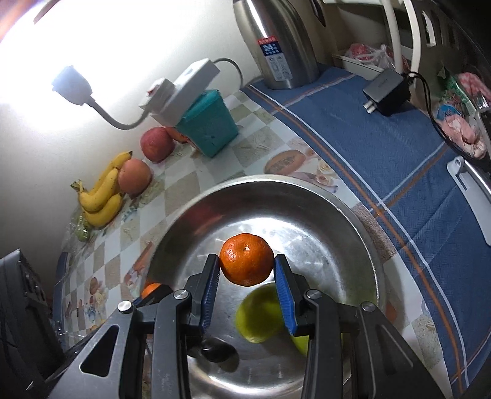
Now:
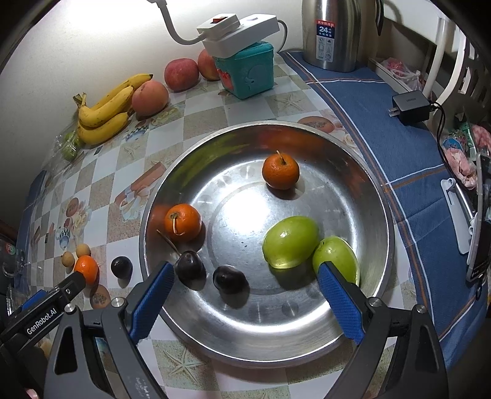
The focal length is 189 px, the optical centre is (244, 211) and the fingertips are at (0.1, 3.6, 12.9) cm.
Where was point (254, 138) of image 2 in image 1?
[223, 202]
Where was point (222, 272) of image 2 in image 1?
[207, 344]
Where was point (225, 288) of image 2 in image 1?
[213, 358]
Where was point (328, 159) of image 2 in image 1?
[298, 205]
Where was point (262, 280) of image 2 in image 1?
[249, 347]
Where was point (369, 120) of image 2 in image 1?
[345, 131]
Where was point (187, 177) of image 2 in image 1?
[170, 256]
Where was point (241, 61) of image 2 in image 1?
[194, 121]
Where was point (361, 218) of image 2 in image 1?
[346, 264]
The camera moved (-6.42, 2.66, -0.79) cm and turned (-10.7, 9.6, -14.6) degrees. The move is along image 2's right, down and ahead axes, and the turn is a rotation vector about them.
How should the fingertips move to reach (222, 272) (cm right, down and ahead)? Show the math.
In image 1: (207, 344)
Lens distortion: too large to triangulate
Estimated depth ≈ 14.7 cm
Right of the camera ≈ -1.8 cm
Down from the camera ≈ 4.9 cm
From the fingertips = (right, down, depth) - fingertips = (-1.8, 4.9, 14.7) - (0.1, 3.6, 12.9) = (-1.9, 1.3, 1.8) cm
Between the fingers? maybe
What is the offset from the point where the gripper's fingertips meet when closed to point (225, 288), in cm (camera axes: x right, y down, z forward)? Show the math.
In image 1: (213, 358)
Lens distortion: too large to triangulate
Estimated depth ≈ 14.4 cm
Right of the camera ≈ -1.5 cm
Down from the camera ≈ 6.3 cm
From the fingertips = (right, down, depth) - fingertips = (-1.5, 6.3, 14.4) - (0.1, 3.6, 12.9) = (-1.6, 2.7, 1.5) cm
Between the fingers? no
